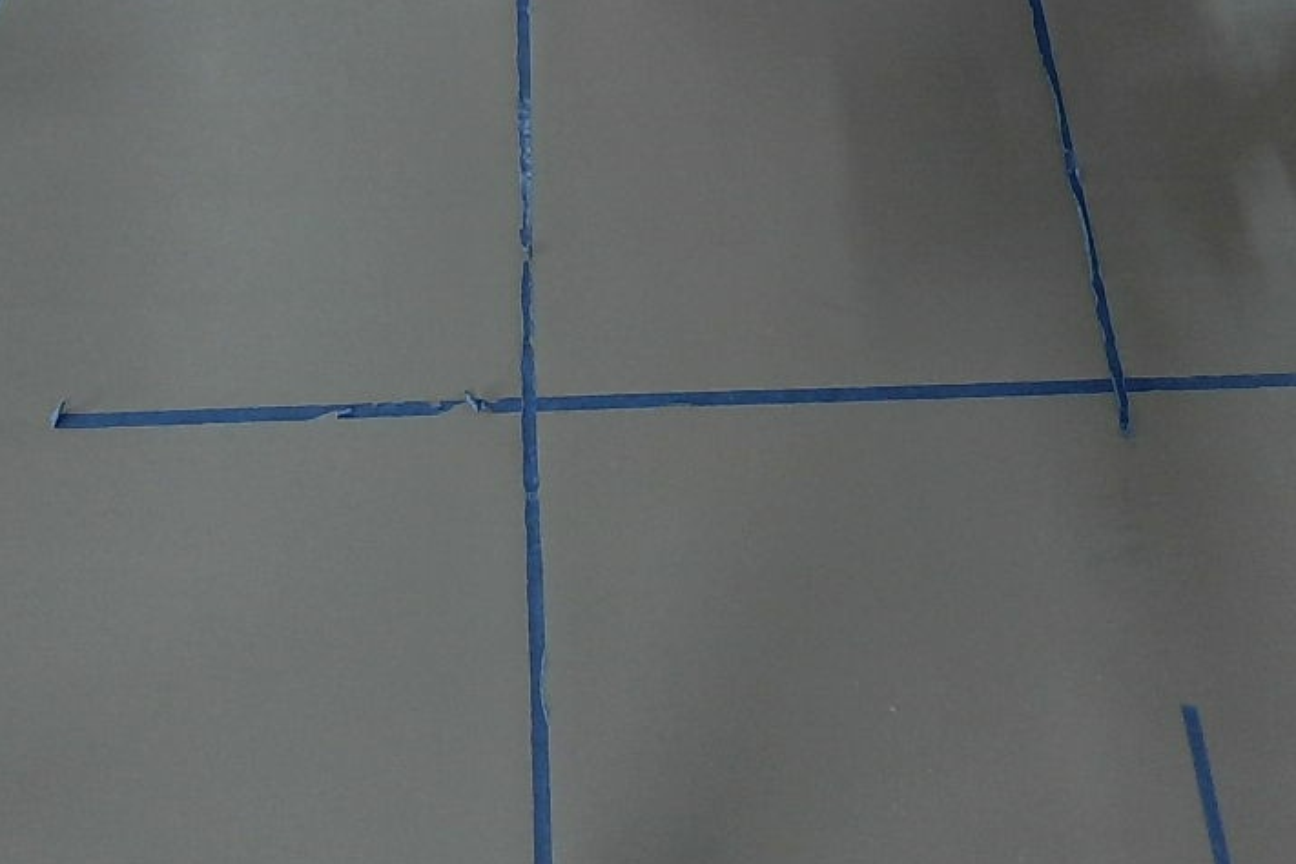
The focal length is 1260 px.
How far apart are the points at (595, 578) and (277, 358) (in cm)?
25.6
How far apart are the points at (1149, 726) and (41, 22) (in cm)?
89.0
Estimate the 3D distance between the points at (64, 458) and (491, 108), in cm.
37.0
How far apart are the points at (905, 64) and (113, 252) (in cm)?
58.8
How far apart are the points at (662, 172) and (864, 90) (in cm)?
16.9
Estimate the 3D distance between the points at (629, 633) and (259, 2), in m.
0.536
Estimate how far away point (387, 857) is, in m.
0.723
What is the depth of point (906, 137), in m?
0.929
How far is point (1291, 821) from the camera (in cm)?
74.9
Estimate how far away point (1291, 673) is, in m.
0.781
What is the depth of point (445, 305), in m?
0.858
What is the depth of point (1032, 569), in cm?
80.7
